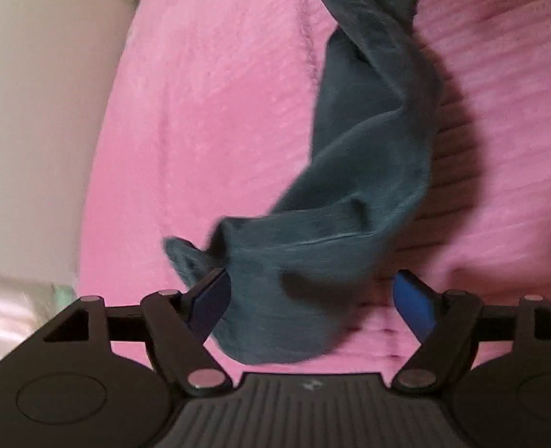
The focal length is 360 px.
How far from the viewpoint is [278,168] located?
0.946 ft

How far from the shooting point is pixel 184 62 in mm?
523

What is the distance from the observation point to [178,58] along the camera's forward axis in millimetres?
557

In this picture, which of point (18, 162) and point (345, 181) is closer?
point (345, 181)

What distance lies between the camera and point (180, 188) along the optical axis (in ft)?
1.450

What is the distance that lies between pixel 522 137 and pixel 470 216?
0.050 metres

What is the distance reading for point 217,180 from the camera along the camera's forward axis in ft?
1.202

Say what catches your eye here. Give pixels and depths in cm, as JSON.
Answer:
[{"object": "twisted blue-grey garment", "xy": [367, 133], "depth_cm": 16.4}, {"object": "pink bed", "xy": [535, 123], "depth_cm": 13.9}]

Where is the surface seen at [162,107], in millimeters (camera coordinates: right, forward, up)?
(-196, 563, 194)

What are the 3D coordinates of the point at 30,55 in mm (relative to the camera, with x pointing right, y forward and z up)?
(-952, 991, 596)

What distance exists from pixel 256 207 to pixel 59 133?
1088 mm

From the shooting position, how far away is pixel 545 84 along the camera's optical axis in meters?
0.134

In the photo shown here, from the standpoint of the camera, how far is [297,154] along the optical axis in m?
0.272

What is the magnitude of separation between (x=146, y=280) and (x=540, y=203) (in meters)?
0.494

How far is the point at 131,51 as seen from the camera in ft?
3.077

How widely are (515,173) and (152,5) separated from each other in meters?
1.096

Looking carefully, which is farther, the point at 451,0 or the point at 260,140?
the point at 260,140

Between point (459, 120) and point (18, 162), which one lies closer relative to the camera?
point (459, 120)
